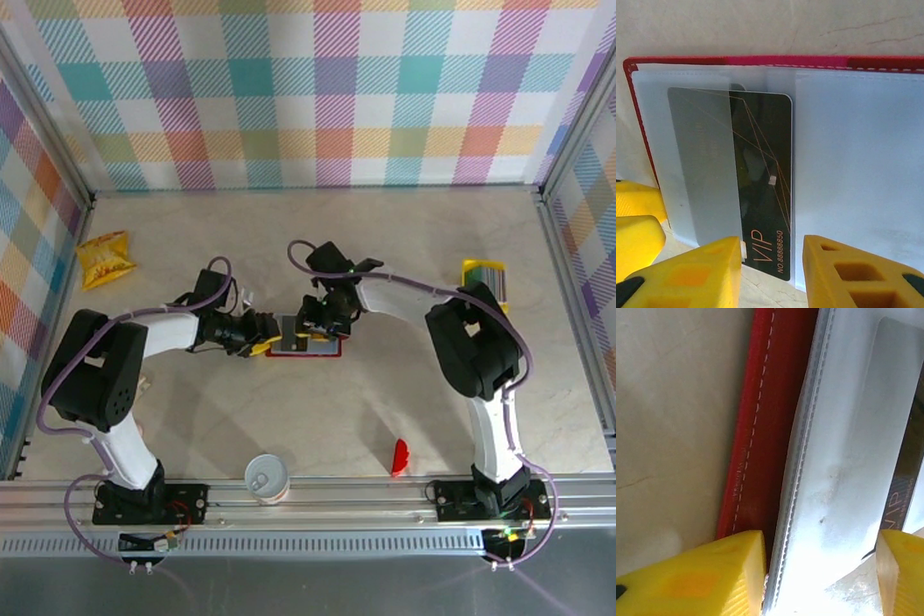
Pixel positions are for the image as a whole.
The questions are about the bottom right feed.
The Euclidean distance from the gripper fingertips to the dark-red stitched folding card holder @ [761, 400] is 4 centimetres.
